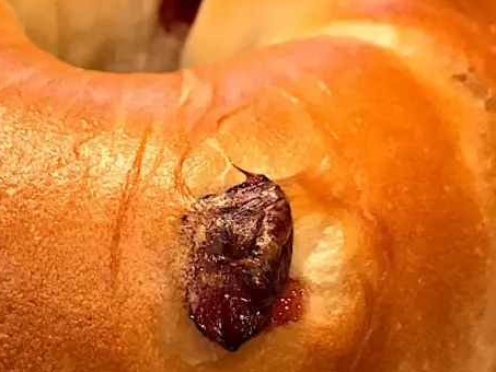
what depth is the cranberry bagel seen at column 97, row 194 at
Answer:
0.187 m
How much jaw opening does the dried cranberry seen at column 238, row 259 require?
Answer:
0.010 m
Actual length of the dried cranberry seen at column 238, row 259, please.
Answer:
0.017 m
